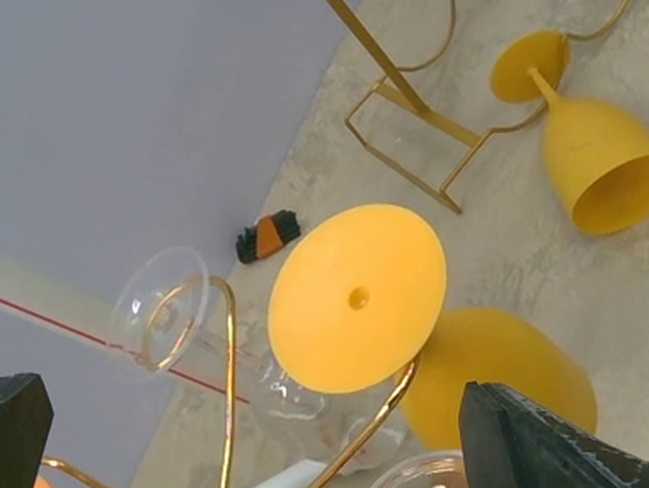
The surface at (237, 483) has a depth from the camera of 26.8 in.
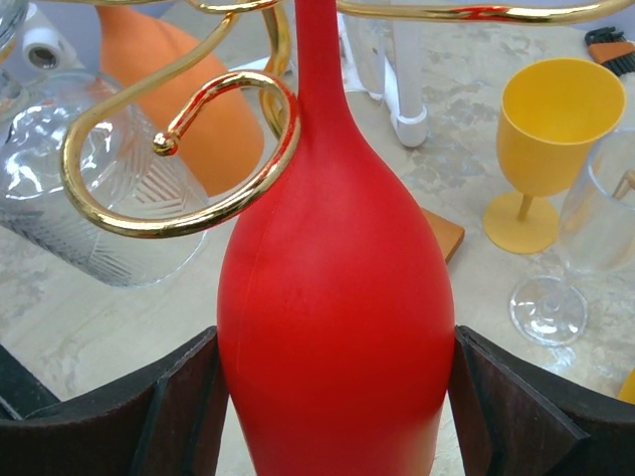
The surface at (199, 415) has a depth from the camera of 4.2 in.
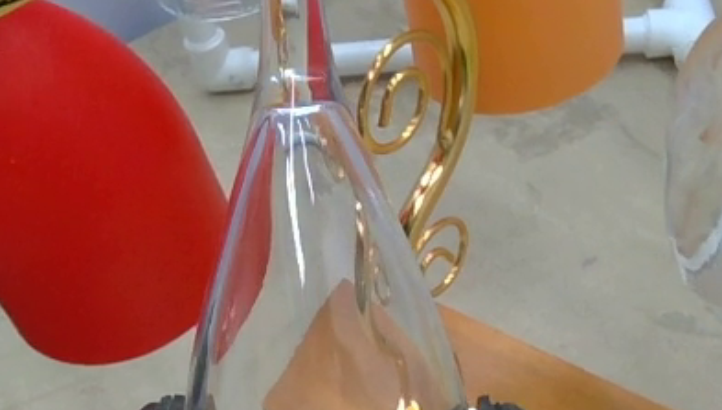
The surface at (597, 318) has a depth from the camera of 17.3 in.
